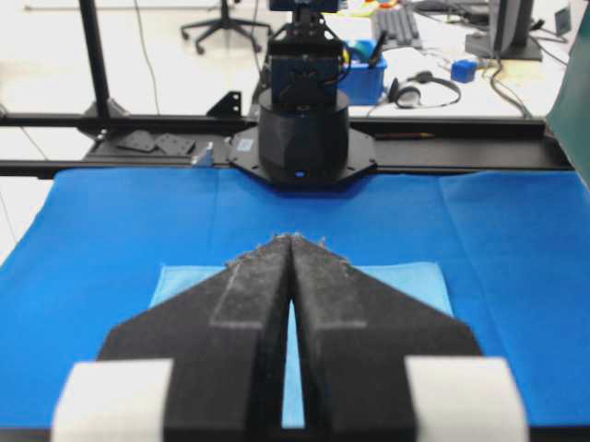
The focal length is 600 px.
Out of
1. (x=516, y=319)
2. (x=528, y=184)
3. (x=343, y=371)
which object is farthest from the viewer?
(x=528, y=184)

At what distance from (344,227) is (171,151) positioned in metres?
0.305

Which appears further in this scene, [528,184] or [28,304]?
[528,184]

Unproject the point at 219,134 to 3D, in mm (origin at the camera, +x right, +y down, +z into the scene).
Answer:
(-108, -144, 911)

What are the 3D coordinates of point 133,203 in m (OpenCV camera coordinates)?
(-0.198, -0.032, 0.752)

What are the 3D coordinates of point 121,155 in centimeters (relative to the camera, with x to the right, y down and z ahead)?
(-24.2, -10.6, 85.4)

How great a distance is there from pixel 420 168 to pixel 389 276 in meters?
0.240

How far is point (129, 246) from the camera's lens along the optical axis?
67.7 centimetres

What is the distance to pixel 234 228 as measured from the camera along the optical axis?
70.6cm

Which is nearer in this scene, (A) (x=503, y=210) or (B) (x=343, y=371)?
(B) (x=343, y=371)

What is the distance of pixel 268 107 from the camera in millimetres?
713

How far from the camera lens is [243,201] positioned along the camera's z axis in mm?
760

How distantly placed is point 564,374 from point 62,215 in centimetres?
57.5

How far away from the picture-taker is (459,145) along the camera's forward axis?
868 mm

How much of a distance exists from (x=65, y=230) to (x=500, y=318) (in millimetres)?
489

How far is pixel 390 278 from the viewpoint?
2.037 feet

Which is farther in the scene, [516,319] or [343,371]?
[516,319]

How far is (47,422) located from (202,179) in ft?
1.329

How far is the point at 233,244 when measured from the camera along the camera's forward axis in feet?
2.229

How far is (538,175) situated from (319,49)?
0.372 m

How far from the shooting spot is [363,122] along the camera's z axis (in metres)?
0.893

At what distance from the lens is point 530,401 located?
1.603 ft

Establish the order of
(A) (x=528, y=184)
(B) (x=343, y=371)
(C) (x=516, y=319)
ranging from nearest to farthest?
(B) (x=343, y=371)
(C) (x=516, y=319)
(A) (x=528, y=184)
